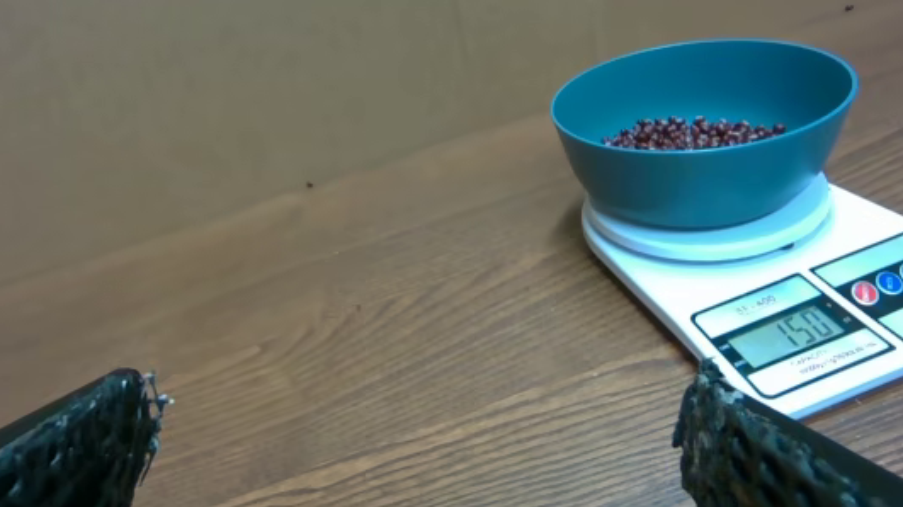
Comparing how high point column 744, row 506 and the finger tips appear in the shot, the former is lower.
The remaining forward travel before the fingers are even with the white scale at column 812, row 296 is 16.2 cm.
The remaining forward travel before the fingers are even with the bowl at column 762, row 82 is 30.1 cm.
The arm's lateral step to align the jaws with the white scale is 20.0 cm to the right.
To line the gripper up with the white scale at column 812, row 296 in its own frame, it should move 20.0 cm to the right and 9.3 cm down.
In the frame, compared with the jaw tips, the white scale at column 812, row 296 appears higher.
